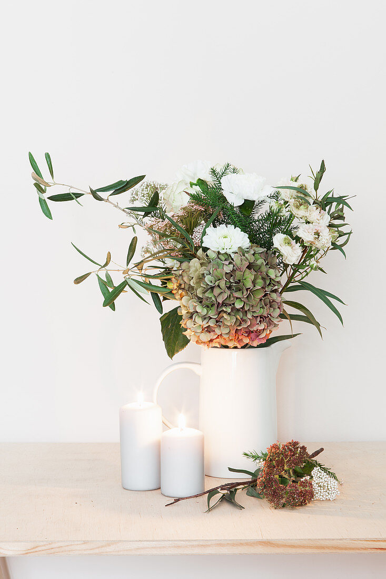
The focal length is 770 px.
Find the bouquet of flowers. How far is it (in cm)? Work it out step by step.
Position in the image: (217, 250)
Opposite edges: (46, 215), (345, 257)
Apparent size = sqrt((345 - 46)^2 + (257 - 215)^2) = 302 px
Actual size: about 48.1 cm
Distance = focal length * actual size / apparent size = 770 * 48.1 / 302 = 122.6 cm
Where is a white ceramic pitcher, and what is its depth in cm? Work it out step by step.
Position in the image: (234, 403)
Opposite edges: (226, 477), (241, 349)
Apparent size = sqrt((241 - 226)^2 + (477 - 349)^2) = 129 px
Actual size: about 21.0 cm
Distance = focal length * actual size / apparent size = 770 * 21.0 / 129 = 125.3 cm
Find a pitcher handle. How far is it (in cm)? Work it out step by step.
Position in the image: (169, 371)
Opposite edges: (162, 421), (185, 362)
Apparent size = sqrt((185 - 162)^2 + (421 - 362)^2) = 63 px
Actual size: about 10.8 cm
Distance = focal length * actual size / apparent size = 770 * 10.8 / 63 = 132.0 cm
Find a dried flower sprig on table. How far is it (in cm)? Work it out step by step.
Position in the image: (278, 479)
Opposite edges: (168, 502), (334, 472)
Apparent size = sqrt((334 - 168)^2 + (502 - 472)^2) = 169 px
Actual size: about 25.8 cm
Distance = focal length * actual size / apparent size = 770 * 25.8 / 169 = 117.6 cm
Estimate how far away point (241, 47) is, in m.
1.513
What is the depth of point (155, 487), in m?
1.242
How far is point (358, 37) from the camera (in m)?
1.514
